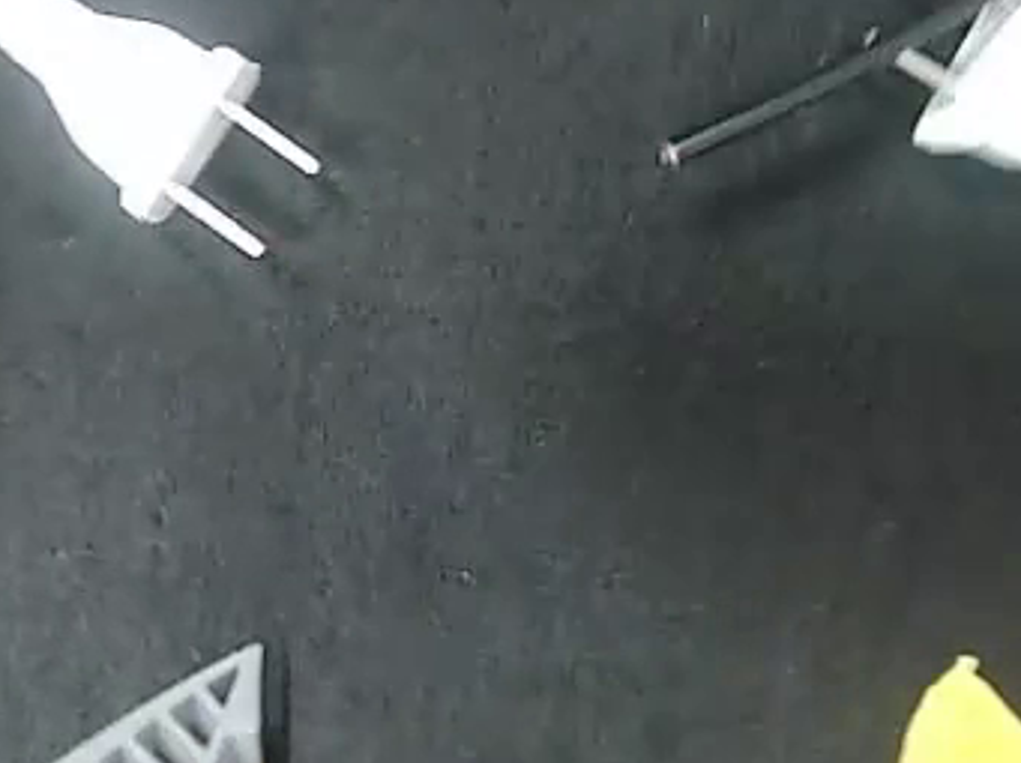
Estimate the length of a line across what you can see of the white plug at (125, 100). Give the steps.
Actual size: about 1.9 cm
Edge pixels: (97, 165), (158, 25)
Size in the image = sqrt((158 - 97)^2 + (165 - 25)^2) = 153 px
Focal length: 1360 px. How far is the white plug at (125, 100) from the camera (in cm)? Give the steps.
Depth = focal length * actual size / size in the image = 1360 * 1.9 / 153 = 16.9 cm
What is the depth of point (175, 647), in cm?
19.3
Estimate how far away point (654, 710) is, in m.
0.190
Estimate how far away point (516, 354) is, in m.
0.183
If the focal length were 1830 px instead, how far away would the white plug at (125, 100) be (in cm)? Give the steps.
Depth = focal length * actual size / size in the image = 1830 * 1.9 / 153 = 22.7 cm
